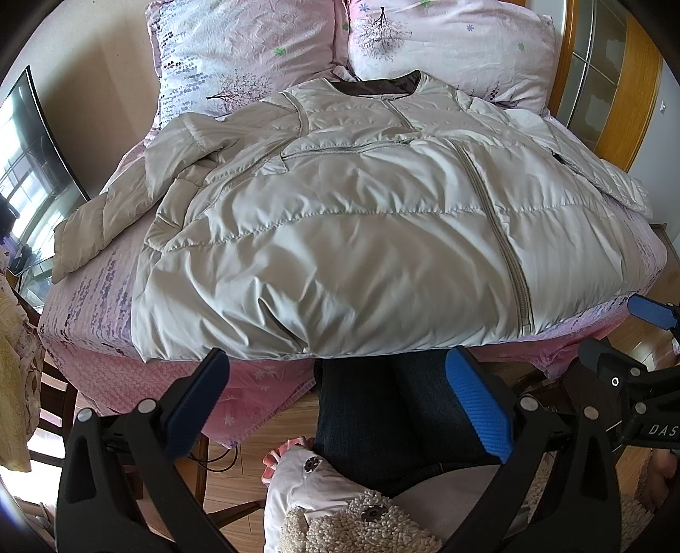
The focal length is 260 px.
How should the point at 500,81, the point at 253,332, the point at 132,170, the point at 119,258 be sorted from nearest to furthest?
the point at 253,332 < the point at 119,258 < the point at 132,170 < the point at 500,81

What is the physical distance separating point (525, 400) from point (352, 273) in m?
0.093

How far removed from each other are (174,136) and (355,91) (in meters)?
0.335

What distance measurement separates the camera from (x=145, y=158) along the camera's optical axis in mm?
287

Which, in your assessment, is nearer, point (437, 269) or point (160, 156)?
point (437, 269)

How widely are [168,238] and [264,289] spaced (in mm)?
144

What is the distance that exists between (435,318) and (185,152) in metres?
0.313

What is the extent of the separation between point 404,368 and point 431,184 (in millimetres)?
298

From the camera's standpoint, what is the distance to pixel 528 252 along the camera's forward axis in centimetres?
14.9

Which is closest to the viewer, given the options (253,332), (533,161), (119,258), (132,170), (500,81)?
(253,332)

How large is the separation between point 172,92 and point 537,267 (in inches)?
26.77

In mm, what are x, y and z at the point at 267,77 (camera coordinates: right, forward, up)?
(-139, 390, 396)

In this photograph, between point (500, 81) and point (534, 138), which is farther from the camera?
point (500, 81)

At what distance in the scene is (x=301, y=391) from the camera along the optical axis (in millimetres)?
525

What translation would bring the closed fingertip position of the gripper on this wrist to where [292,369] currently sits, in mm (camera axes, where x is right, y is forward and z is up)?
(-90, 357, -144)

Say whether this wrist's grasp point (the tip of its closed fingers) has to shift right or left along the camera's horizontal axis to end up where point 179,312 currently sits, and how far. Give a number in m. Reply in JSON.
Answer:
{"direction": "left", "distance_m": 0.089}

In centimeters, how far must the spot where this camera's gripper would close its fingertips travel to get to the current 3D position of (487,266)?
10.2

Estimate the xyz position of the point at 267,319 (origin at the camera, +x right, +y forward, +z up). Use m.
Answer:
(-0.032, 0.113, -0.018)

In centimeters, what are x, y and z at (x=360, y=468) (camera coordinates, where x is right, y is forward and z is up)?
(2.9, 27.6, -24.9)

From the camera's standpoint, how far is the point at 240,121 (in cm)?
35.0

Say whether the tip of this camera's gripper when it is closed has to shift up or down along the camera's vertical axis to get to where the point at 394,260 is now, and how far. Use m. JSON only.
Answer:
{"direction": "up", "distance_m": 0.044}

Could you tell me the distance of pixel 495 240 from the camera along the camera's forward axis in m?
0.155

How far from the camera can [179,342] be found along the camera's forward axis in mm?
124

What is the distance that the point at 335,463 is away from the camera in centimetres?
29.5

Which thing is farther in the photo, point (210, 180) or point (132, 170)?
point (132, 170)

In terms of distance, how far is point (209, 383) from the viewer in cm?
8.5

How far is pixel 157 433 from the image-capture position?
0.054 metres
